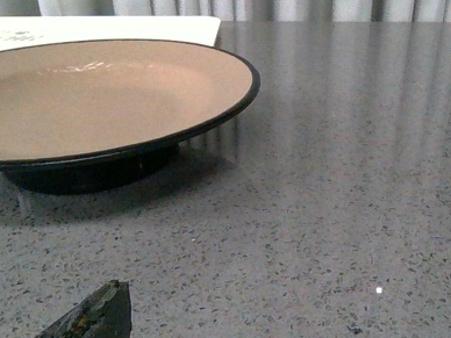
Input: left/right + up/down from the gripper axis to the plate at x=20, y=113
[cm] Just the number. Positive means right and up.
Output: [-17.9, -4.0]
